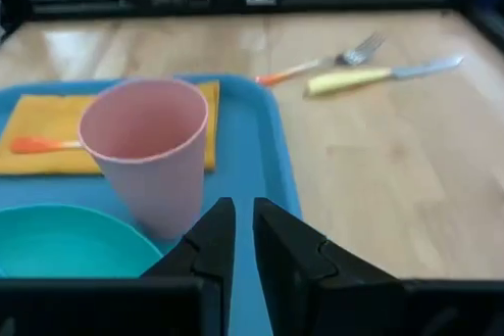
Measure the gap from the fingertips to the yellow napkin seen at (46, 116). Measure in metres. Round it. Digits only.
0.33

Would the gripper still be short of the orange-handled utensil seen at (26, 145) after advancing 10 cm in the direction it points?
Yes

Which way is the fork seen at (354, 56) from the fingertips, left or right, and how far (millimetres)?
right: 183

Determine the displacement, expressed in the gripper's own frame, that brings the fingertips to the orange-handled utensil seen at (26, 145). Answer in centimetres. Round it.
left: 20, down: 5 and forward: 23

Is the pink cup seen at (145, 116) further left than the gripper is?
Yes

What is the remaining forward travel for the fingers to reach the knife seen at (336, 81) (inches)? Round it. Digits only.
12

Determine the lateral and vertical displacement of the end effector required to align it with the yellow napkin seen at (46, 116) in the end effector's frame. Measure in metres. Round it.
left: 0.19 and down: 0.03

